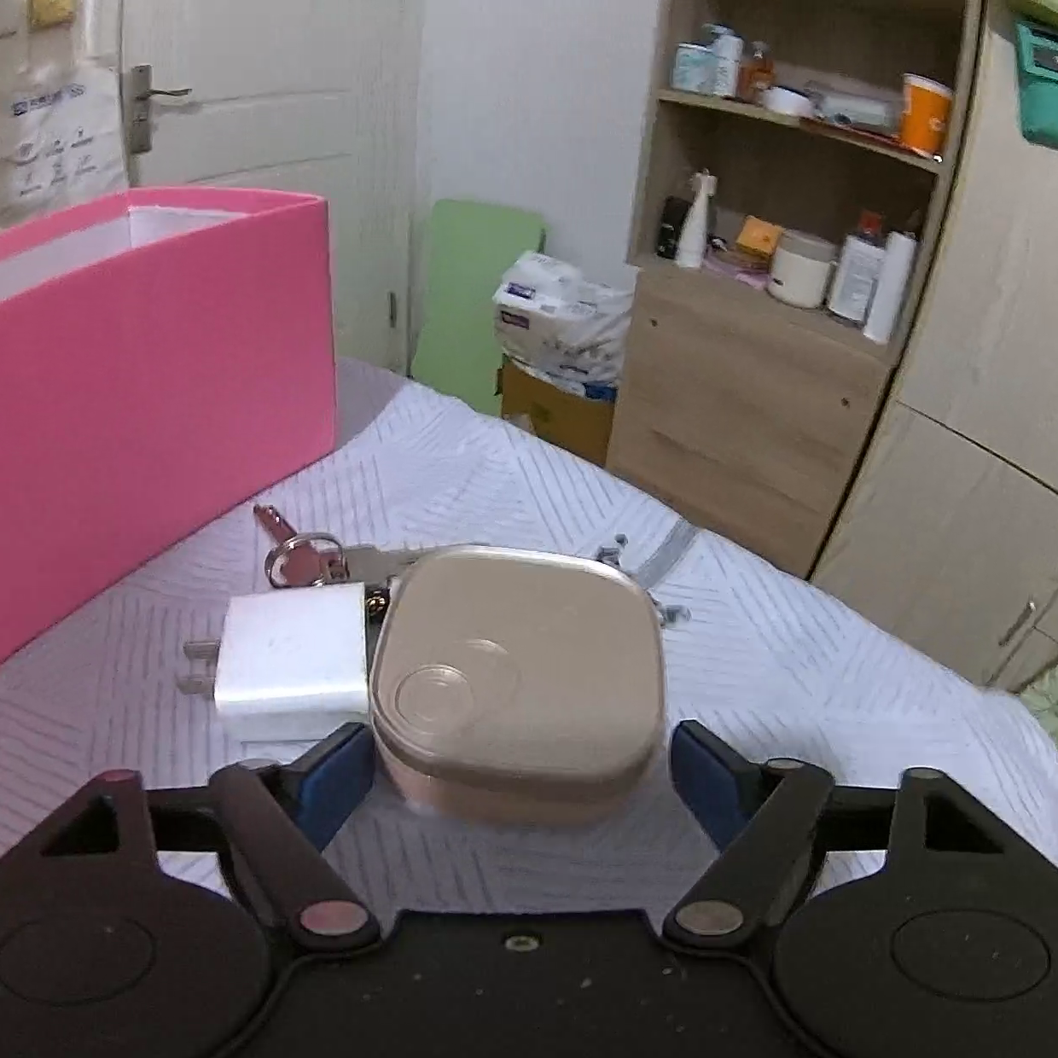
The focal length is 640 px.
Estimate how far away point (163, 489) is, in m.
0.195
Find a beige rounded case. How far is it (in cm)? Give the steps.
Pixel: (517, 668)
Edge pixels: (371, 671), (662, 703)
Size in the image = √((662 − 371)² + (703 − 671)²) = 293 px
Actual size ≈ 7.0 cm
Depth = focal length × actual size / size in the image = 640 × 7.0 / 293 = 15.3 cm
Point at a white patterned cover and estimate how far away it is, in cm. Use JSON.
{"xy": [773, 660], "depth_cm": 19.4}
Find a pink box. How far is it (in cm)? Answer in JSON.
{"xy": [66, 394], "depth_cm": 14.7}
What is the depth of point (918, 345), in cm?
70.6
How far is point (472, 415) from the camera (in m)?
0.280
